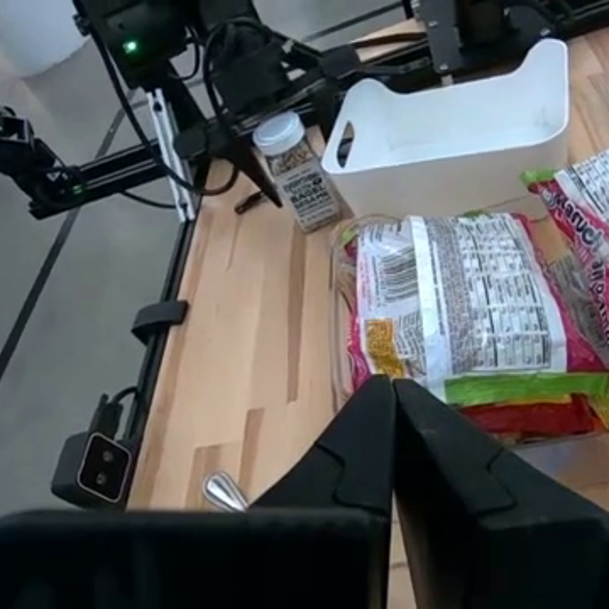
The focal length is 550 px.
The breadth of the seasoning jar is about 42 mm.
Measured in 3D, the distance from the cap at (279,132) to the seasoning jar at (301,180) is 46 mm.
The true length of the seasoning jar, not its pixel size, is 109 mm.
